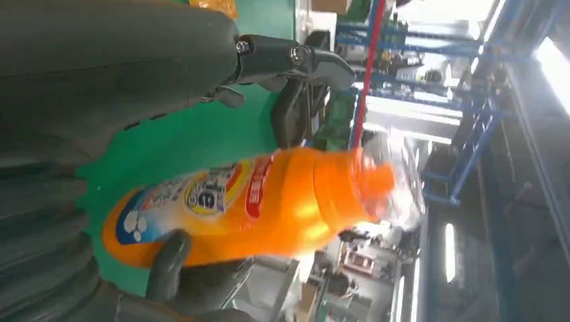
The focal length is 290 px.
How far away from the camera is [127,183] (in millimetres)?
362

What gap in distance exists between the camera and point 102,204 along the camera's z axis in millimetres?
332

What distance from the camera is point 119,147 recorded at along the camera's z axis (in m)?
0.337

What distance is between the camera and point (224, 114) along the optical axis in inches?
22.25

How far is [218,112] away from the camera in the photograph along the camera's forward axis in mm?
540

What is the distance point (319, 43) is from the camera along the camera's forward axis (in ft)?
3.071

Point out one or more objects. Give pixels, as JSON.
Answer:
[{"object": "bottle", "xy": [268, 200]}]
